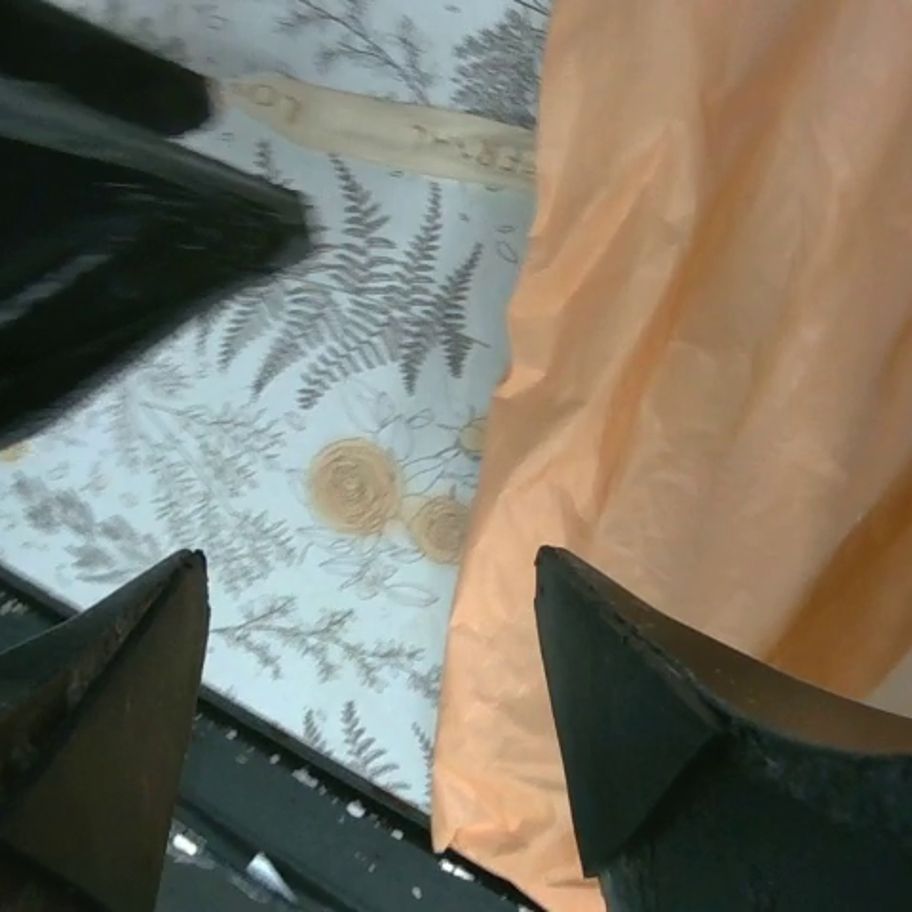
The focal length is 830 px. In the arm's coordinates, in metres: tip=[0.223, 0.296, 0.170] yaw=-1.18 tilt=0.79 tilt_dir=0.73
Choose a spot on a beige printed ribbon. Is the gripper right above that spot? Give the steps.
Beige printed ribbon: pixel (441, 143)
Spot straight below the gripper: (498, 467)
Gap right in the image ~ -0.028 m
Gap up in the image ~ 0.112 m
Image right, in the arm's axes = (cos(yaw), sin(yaw)) = (cos(-1.18), sin(-1.18)) = (0.381, -0.925)
Image up, in the arm's axes = (-sin(yaw), cos(yaw)) = (0.925, 0.381)
Move = gap right * image right + gap up * image up = -0.028 * (0.381, -0.925) + 0.112 * (0.925, 0.381) = (0.093, 0.069) m
Goal = tip + move = (0.223, 0.296) + (0.093, 0.069) = (0.316, 0.365) m
Length of the move = sqrt(0.093**2 + 0.069**2) = 0.116 m
Lined up (within 0.02 m)? 0.116 >= 0.02, so no
